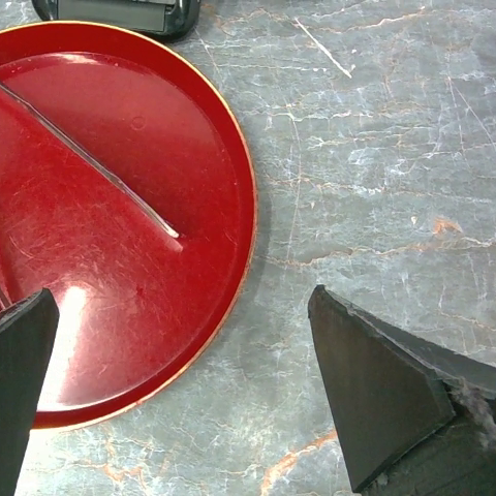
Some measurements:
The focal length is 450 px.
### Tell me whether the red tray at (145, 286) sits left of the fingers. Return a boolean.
True

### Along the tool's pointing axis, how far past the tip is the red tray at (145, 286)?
0.099 m.

